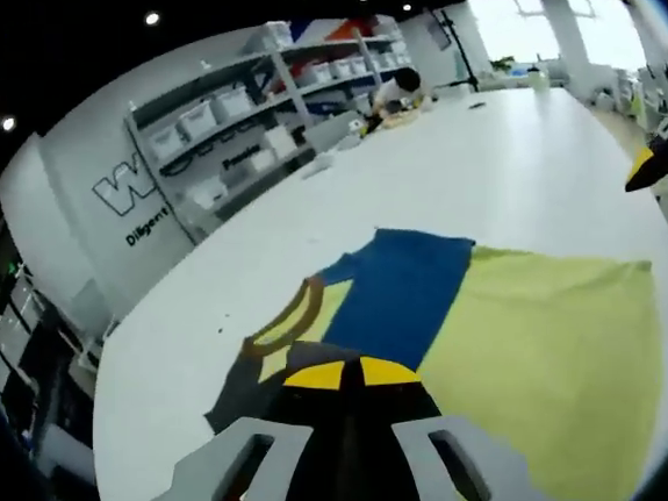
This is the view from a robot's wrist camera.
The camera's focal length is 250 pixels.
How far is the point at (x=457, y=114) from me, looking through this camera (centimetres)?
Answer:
Along the camera's viewing axis, the point at (x=457, y=114) is 82.8 centimetres out.
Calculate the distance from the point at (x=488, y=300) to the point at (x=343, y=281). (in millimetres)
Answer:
Going straight from the point at (x=488, y=300) to the point at (x=343, y=281) covers 173 millimetres.
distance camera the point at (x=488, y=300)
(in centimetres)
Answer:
Seen from the camera, the point at (x=488, y=300) lies at a depth of 19.4 centimetres.
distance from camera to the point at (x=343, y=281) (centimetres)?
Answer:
The point at (x=343, y=281) lies at roughly 30.6 centimetres from the camera.
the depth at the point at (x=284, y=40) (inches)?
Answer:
In this image, the depth of the point at (x=284, y=40) is roughly 76.9 inches.
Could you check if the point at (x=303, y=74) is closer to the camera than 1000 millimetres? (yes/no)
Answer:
No
